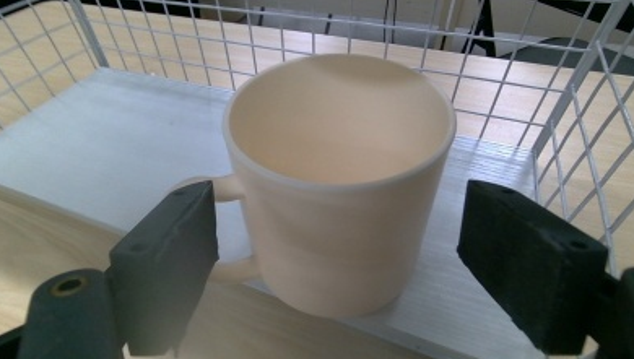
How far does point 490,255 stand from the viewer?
0.291 ft

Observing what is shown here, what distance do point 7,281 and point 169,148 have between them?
12.4 centimetres

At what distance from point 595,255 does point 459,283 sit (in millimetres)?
119

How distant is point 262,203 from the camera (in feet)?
0.376

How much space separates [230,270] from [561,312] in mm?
121

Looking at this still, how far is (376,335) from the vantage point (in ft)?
0.565

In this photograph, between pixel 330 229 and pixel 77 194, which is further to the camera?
pixel 77 194

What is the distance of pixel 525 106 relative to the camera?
0.996 feet

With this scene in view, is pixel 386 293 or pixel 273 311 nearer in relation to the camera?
pixel 386 293

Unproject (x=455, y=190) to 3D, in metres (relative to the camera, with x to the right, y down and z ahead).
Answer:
(0.086, 0.007, 0.221)

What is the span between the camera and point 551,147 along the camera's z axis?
0.262m

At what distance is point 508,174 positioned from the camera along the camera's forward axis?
0.231 meters

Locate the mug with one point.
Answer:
(342, 187)

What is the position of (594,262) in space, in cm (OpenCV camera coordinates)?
(5.1, 1.5, 6.6)

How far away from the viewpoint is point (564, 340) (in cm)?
7.2

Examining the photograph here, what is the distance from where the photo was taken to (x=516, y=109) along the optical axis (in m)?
0.301

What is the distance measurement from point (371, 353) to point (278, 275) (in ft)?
0.221

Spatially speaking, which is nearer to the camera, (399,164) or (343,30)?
(399,164)
